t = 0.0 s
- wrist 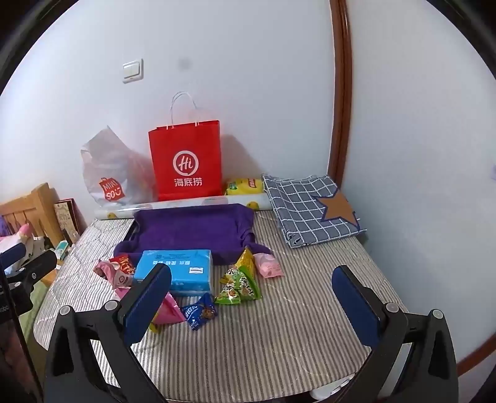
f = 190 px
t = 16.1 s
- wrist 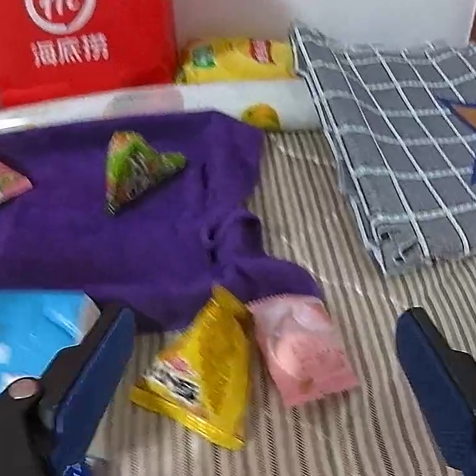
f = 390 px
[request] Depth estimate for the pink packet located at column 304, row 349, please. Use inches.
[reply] 8.3
